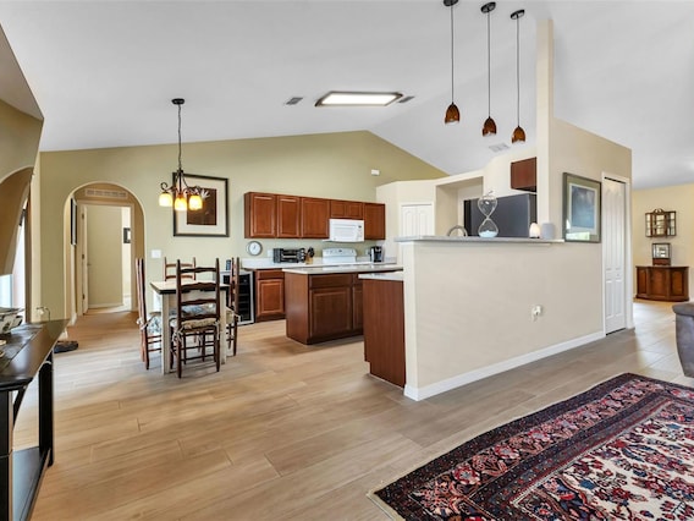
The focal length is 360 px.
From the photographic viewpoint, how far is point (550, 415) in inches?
93.3

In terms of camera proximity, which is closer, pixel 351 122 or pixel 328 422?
pixel 328 422

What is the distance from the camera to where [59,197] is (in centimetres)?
481

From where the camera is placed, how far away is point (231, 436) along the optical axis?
7.24 feet

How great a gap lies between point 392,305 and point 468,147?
5336 mm

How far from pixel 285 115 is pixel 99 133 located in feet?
7.62

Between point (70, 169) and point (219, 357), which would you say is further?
point (70, 169)

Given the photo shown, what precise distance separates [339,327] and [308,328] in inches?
17.0

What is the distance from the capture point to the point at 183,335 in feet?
10.9

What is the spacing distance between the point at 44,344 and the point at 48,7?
1.92 m

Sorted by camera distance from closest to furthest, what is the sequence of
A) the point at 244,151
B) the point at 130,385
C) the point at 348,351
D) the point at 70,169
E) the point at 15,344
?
the point at 15,344, the point at 130,385, the point at 348,351, the point at 70,169, the point at 244,151

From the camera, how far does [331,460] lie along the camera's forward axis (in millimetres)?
1924

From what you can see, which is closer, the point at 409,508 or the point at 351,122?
the point at 409,508

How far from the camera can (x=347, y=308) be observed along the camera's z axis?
15.0 feet

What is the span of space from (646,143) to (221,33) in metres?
6.93

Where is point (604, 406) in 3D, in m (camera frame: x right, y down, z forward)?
(1.79, 1.02, 2.50)

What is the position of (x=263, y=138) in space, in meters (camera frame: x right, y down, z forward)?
(-1.42, -2.07, 6.19)

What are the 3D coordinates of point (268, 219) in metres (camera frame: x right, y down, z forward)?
(-1.31, -0.68, 6.05)

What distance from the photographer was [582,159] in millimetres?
4320

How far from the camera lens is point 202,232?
18.7ft

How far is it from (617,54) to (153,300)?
23.2 feet

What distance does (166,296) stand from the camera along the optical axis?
11.3 feet

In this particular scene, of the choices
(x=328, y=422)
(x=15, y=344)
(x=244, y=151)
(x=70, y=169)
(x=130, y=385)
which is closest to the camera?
(x=15, y=344)
